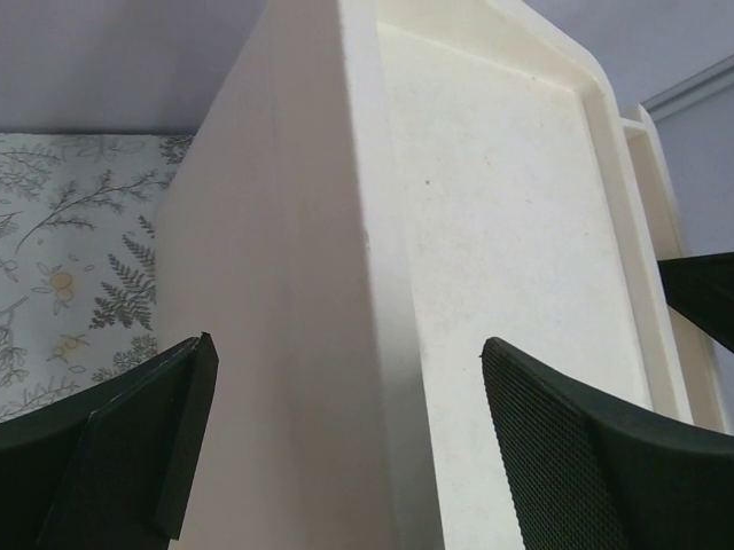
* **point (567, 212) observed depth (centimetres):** 23.7
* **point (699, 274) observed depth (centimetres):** 30.0
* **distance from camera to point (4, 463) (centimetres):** 5.8
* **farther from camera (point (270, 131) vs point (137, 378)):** point (270, 131)
